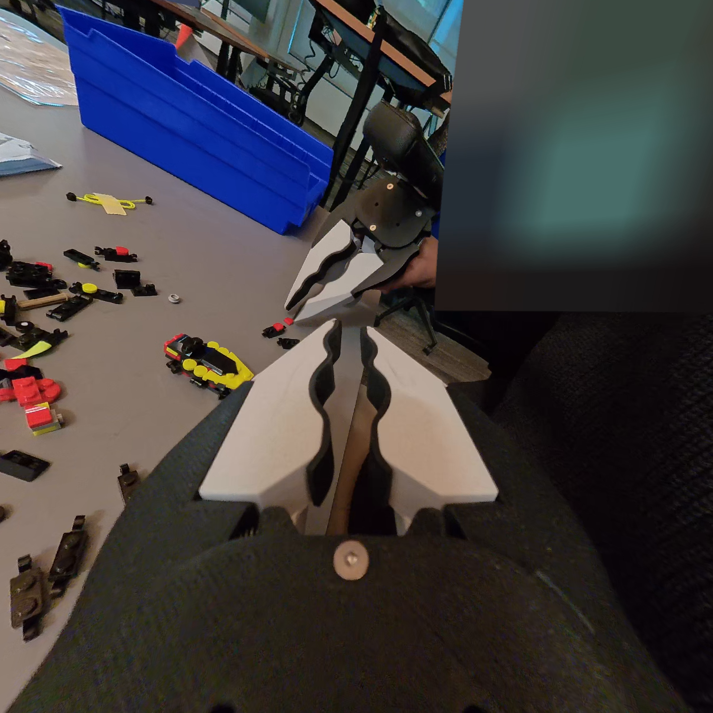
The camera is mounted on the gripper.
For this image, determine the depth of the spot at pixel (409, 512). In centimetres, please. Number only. 7.2
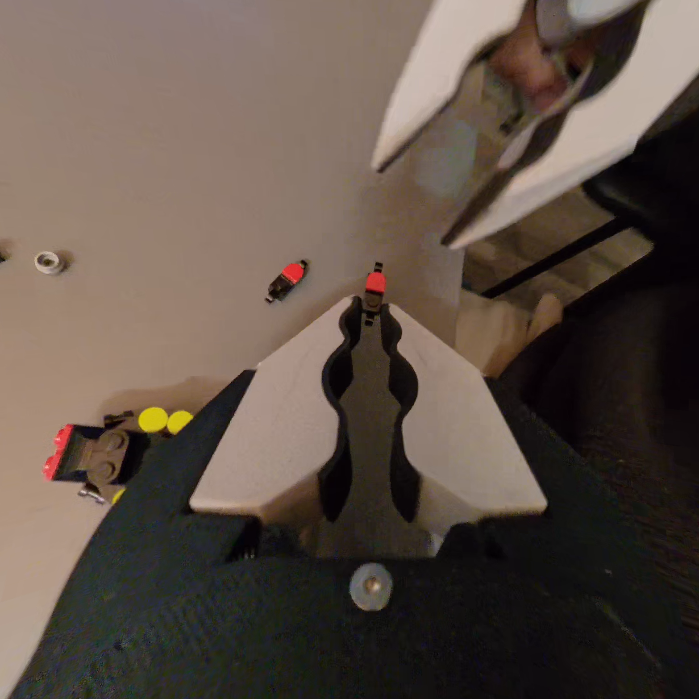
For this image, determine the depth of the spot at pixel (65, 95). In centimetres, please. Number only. 15.5
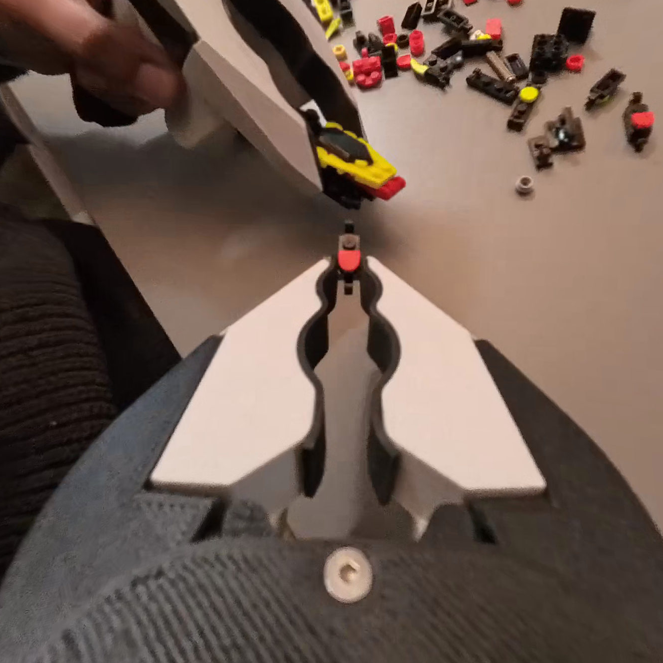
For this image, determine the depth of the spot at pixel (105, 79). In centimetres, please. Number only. 15.9
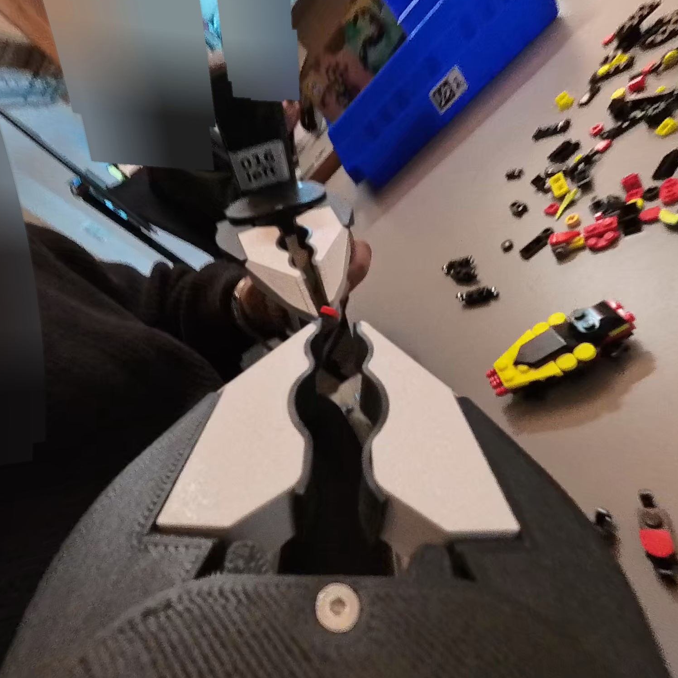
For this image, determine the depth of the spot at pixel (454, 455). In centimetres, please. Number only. 7.6
